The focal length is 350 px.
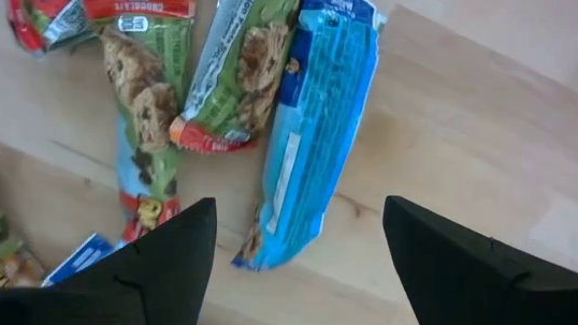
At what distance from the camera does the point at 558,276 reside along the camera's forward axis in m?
0.07

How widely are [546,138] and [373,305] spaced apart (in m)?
0.12

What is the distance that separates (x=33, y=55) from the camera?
152 mm

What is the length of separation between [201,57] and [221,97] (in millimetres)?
21

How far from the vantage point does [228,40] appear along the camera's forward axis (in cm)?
13.3

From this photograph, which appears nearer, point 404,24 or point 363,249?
point 404,24

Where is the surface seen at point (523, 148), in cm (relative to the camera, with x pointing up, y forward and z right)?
(0.6, 16.4, 10.8)

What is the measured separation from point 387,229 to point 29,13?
0.499 ft

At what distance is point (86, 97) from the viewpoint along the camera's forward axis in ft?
0.52

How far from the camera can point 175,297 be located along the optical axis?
72mm

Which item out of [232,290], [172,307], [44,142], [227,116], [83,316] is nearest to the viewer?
[83,316]

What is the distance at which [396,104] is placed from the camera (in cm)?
15.8

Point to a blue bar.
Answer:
[308, 126]

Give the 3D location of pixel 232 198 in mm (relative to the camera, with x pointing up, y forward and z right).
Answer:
(-18, 174, -28)

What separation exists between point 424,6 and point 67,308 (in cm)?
15.6

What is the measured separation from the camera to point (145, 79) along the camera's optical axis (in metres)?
0.14

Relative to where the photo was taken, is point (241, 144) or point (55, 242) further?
point (55, 242)

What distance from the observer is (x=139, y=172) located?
14.7 centimetres
